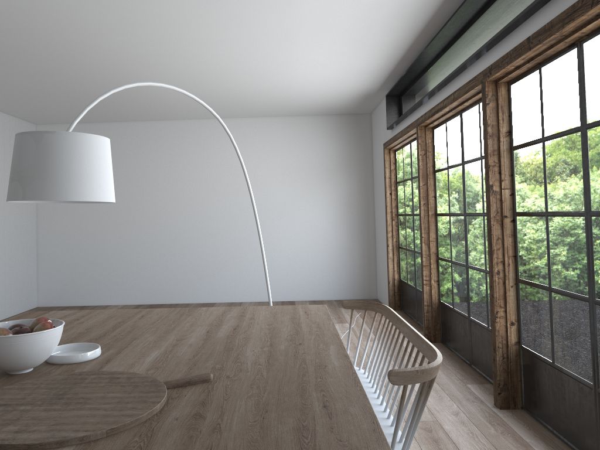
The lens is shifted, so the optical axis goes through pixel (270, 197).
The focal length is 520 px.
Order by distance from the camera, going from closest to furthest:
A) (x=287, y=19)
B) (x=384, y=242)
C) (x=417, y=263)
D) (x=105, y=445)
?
(x=105, y=445) < (x=287, y=19) < (x=417, y=263) < (x=384, y=242)

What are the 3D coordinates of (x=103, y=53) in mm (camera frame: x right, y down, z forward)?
(-1541, -1324, 4773)

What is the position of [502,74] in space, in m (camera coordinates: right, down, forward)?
(1.49, -0.79, 3.32)

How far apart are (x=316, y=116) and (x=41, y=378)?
6673 mm

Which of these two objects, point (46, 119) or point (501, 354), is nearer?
point (501, 354)

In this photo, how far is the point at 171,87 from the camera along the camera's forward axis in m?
2.77

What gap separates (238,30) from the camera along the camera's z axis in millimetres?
4288

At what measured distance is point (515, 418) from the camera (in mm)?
3237

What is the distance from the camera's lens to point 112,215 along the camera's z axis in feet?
26.4

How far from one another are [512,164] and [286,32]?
210cm

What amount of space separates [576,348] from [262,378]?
191 cm

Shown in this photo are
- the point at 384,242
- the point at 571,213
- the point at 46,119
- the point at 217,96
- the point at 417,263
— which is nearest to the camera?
the point at 571,213

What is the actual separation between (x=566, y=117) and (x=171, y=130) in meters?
6.18

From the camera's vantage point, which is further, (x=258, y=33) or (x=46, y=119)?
(x=46, y=119)

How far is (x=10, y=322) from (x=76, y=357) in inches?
12.3

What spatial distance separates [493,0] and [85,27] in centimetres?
307

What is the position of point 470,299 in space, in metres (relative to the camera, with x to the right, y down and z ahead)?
(1.66, 0.85, 4.28)

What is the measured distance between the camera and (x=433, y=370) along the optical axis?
1669 mm

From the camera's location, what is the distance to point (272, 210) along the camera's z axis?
314 inches

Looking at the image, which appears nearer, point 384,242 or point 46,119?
point 384,242

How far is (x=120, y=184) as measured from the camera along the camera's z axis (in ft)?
26.4

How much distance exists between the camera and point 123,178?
806 centimetres

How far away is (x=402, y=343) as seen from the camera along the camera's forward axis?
229 centimetres
